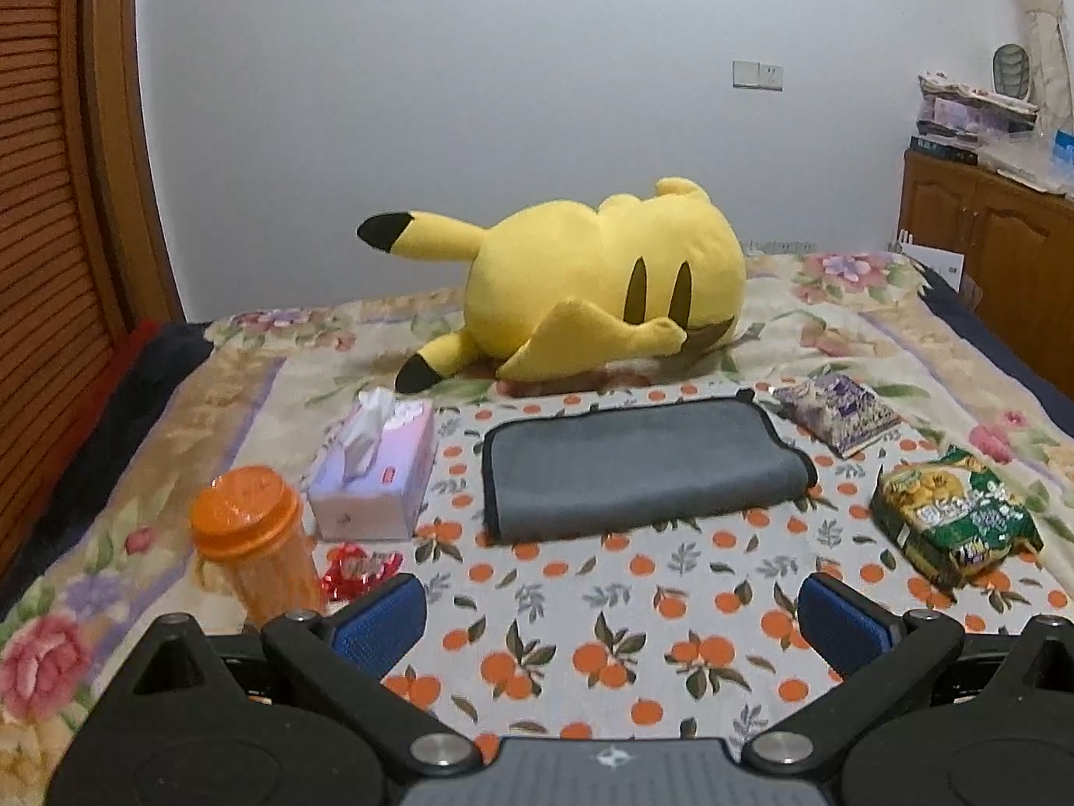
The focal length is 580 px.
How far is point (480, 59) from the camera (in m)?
1.40
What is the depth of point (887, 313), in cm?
97.5
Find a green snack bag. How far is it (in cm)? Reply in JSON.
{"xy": [949, 511], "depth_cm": 44.9}
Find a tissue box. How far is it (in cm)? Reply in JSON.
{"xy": [379, 504], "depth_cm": 46.6}
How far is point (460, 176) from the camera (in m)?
1.59
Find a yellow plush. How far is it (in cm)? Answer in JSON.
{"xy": [569, 290], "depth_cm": 71.2}
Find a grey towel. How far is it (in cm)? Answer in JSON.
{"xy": [617, 469], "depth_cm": 55.3}
